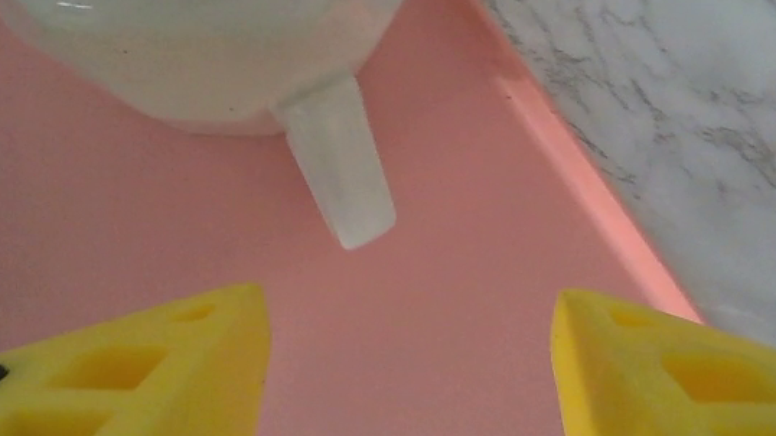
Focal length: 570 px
With the gripper at the image centre, which of its sides is less likely to bump the pink plastic tray @ [88, 212], left or right? Answer in JSON.
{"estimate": "right"}
Suppose a robot drags the pink plastic tray @ [88, 212] a little to the right. Relative to the image, is that away from the centre or toward the centre? Answer in JSON.
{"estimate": "toward the centre"}
